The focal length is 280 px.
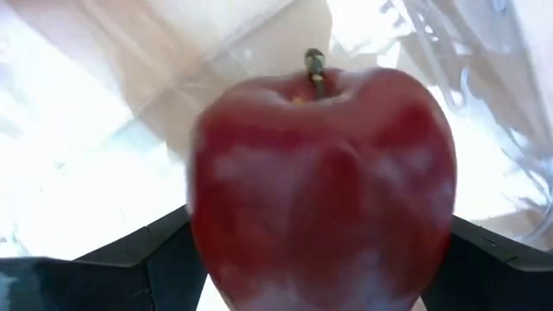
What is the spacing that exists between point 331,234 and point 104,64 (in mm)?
97

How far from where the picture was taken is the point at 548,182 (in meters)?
0.12

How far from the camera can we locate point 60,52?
9.6cm

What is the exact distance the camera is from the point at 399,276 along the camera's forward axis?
6.7 centimetres

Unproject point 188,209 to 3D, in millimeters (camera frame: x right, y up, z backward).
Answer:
(-26, -15, -80)

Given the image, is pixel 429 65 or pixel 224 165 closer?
pixel 224 165

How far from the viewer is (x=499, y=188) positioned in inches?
4.75

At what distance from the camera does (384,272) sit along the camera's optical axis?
6.5 centimetres

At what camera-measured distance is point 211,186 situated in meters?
0.07

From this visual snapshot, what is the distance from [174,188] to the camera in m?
0.12

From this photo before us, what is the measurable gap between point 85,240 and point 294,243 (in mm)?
116

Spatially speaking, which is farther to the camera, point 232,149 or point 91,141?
point 91,141

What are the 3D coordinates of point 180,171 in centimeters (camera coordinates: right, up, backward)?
(-4.1, -0.6, -11.5)

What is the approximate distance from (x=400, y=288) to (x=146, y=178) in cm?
10.1

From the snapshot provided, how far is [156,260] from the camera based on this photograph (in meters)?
0.06

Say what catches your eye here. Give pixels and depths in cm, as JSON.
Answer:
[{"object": "apple", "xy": [321, 187], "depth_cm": 5.9}]

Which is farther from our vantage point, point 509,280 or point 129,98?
point 129,98

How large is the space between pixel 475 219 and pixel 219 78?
0.422ft
